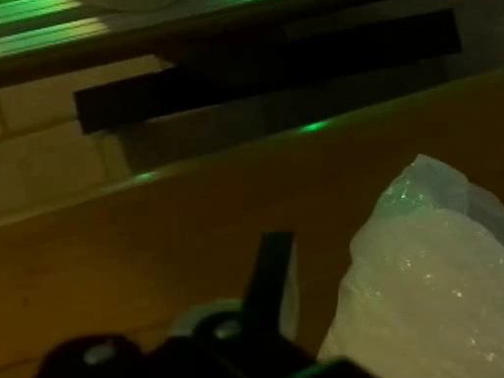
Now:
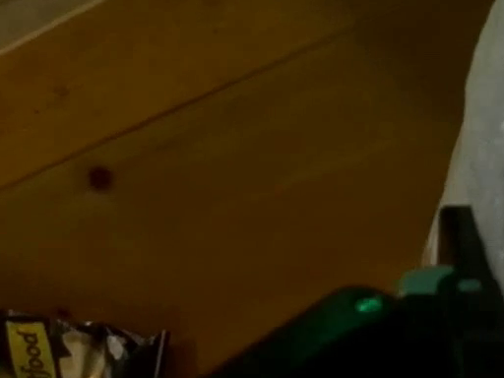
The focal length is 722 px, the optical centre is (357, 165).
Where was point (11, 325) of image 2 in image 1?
out of view
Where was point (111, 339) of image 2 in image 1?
out of view
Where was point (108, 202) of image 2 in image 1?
out of view
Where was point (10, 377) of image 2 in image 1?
out of view
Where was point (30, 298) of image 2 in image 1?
out of view
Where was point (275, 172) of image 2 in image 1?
out of view
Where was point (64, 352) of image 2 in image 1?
out of view
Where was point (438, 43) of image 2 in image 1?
hidden
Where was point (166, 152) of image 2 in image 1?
out of view
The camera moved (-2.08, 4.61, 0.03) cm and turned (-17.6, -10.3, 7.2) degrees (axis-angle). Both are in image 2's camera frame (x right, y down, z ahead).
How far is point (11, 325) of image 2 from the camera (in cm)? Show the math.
In image 1: out of view, so can't triangulate
Depth ≈ 53.0 cm
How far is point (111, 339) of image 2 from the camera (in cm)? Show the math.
In image 1: out of view, so can't triangulate
Depth ≈ 52.7 cm
